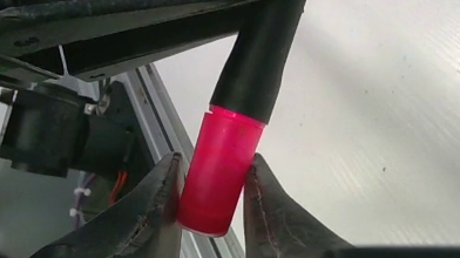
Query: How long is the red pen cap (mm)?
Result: 32mm
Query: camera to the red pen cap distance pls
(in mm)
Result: 116mm
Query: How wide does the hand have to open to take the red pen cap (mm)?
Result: 14mm
